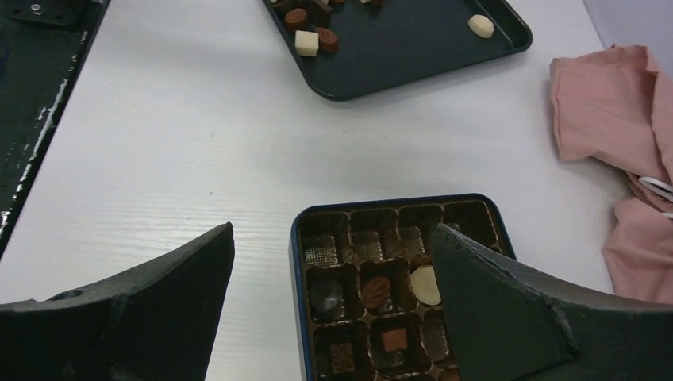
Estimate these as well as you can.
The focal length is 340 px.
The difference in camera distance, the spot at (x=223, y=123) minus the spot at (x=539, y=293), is twenty-nine centimetres.
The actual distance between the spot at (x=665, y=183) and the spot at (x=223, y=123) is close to forty-seven centimetres.
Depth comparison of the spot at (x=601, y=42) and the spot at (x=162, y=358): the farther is the spot at (x=601, y=42).
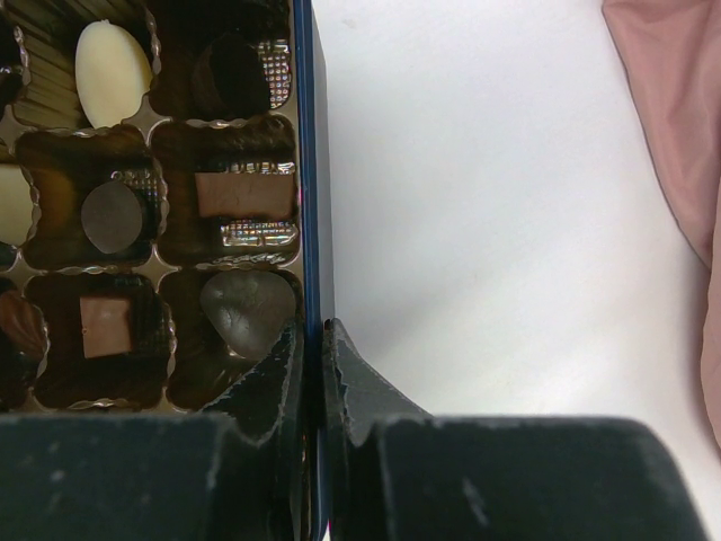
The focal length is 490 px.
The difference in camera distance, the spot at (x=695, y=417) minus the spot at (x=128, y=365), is fourteen centimetres.
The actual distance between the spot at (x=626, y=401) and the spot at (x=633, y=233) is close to ten centimetres.
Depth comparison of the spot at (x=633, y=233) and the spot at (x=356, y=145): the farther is the spot at (x=633, y=233).
